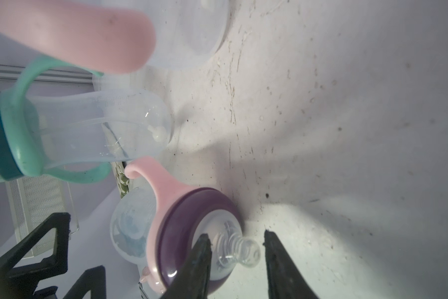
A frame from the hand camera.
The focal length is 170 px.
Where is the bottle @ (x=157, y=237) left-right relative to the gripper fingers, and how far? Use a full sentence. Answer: The side-to-side move that centers the gripper on the bottle @ (x=157, y=237) is 50 mm to the left.
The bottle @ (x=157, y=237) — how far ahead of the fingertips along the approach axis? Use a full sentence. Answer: Measured along the approach axis, the fingertips are short of the bottle @ (x=157, y=237) by 7 mm.
